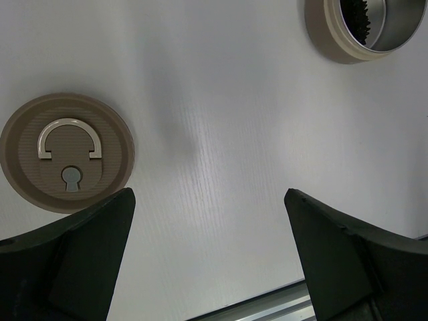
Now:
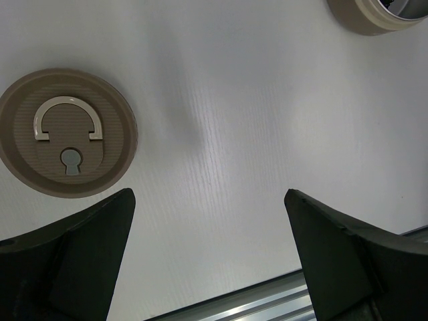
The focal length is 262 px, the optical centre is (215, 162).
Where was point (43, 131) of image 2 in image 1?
[46, 150]
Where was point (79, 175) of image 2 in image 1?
[78, 192]
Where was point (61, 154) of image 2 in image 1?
[62, 171]
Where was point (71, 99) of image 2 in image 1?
[73, 120]
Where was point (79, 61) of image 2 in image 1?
[82, 87]
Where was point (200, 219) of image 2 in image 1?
[193, 234]
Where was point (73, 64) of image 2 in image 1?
[76, 89]
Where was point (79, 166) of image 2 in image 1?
[78, 183]
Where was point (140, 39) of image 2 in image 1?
[139, 67]
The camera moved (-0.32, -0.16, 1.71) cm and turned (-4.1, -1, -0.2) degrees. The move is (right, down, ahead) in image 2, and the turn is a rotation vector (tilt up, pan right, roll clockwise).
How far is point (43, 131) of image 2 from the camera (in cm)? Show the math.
In image 1: (46, 150)
Lens distortion: small
Without the rotation = (46, 150) rotated by (4.1, 1, 0.2) degrees = (52, 131)
Disparity in x = 52 − 43 = 9 px, too small to triangulate
Depth ≈ 22.2 cm
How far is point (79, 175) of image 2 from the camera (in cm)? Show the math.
In image 1: (78, 192)
Lens distortion: small
Without the rotation = (78, 192) rotated by (4.1, 1, 0.2) degrees = (84, 172)
Disparity in x = 84 − 79 = 5 px, too small to triangulate
Depth ≈ 23.8 cm
